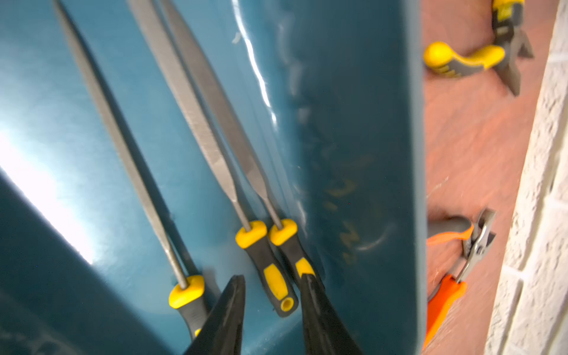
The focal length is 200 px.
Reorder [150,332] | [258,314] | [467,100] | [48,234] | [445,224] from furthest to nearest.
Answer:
[445,224] > [467,100] > [258,314] > [150,332] > [48,234]

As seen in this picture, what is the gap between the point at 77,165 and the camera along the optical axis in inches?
2.84

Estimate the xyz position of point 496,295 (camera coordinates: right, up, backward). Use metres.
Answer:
(0.392, -0.200, -0.354)

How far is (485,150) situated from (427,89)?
4.78 inches

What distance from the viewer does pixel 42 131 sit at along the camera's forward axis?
0.215 ft

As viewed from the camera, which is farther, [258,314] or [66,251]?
[258,314]

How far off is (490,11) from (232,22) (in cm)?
19.6

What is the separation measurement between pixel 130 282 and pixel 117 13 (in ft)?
0.336

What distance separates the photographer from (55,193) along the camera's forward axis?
2.84 inches

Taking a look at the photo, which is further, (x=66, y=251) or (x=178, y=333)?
(x=178, y=333)

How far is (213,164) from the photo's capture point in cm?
9.3

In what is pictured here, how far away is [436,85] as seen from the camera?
0.145 metres

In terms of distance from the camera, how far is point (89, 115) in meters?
0.070

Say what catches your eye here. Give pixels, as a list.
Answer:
- shallow teal-blue plastic tub (353, 123)

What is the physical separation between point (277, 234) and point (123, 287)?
76 millimetres

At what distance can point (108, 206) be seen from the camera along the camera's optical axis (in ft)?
0.264

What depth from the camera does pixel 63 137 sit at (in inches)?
2.69

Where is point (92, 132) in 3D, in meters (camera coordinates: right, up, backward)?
(-0.066, 0.014, -0.072)
